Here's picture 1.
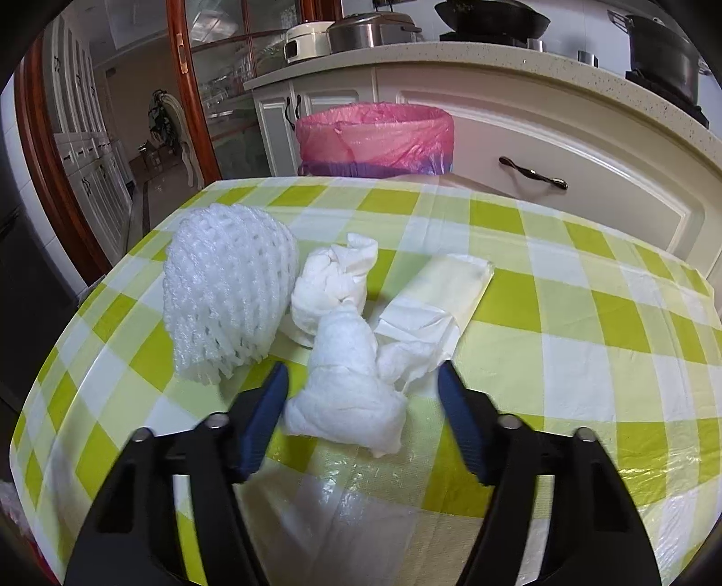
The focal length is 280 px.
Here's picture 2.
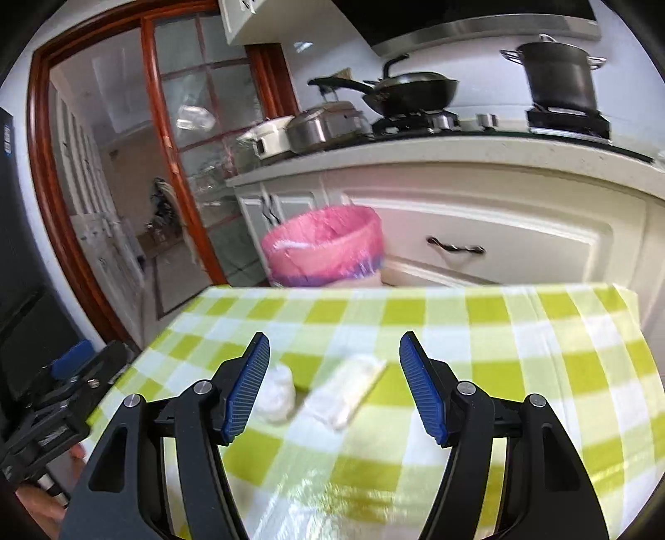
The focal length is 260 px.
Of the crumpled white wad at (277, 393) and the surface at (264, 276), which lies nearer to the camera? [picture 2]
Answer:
crumpled white wad at (277, 393)
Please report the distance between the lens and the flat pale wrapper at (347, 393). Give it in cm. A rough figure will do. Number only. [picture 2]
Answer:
22
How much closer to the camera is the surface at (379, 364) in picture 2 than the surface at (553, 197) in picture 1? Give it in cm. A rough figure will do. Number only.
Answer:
11
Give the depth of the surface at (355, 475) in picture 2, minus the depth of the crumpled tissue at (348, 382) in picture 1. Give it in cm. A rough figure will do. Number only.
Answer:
7
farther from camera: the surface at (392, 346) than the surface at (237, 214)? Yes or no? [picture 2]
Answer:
no
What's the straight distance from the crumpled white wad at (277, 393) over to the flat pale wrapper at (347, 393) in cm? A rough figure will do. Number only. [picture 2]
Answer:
7
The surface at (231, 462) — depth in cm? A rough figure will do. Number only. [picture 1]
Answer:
6
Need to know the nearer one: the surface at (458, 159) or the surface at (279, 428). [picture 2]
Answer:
surface at (279, 428)
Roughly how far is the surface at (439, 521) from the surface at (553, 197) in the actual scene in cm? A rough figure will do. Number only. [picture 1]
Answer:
47
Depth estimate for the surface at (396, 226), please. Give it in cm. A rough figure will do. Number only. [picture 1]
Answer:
24
